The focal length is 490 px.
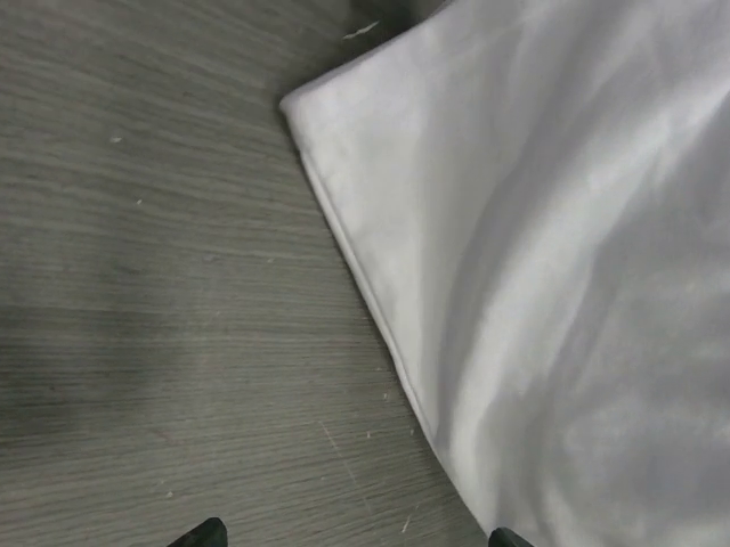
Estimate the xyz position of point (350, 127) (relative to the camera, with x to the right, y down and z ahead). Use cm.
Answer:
(-0.6, -5.7, 19.4)

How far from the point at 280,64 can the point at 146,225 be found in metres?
0.08

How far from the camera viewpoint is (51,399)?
167mm

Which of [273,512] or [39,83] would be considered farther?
[273,512]

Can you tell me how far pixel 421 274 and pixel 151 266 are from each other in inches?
4.58

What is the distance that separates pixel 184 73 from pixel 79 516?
0.17 metres

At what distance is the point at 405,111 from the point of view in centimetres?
20.1

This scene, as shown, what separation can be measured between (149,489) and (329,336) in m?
0.10

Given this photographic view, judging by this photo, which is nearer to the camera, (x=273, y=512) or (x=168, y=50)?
(x=168, y=50)

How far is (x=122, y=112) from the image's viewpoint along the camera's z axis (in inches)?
6.06

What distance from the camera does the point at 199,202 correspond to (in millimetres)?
180

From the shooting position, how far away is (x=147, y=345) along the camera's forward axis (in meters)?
0.18

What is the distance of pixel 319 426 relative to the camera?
260 millimetres

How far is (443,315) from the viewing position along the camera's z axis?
238 mm

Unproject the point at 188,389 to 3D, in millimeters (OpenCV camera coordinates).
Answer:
(-73, 48, 203)

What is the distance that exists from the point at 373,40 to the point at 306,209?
0.07 metres

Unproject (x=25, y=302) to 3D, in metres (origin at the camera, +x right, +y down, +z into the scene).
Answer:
(-0.107, 0.009, 0.153)

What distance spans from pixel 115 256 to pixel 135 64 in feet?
0.21

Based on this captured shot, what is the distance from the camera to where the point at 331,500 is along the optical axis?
28.7 centimetres

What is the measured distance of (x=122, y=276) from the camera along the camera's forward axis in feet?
0.56

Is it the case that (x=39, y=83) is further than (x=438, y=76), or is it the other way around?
(x=438, y=76)
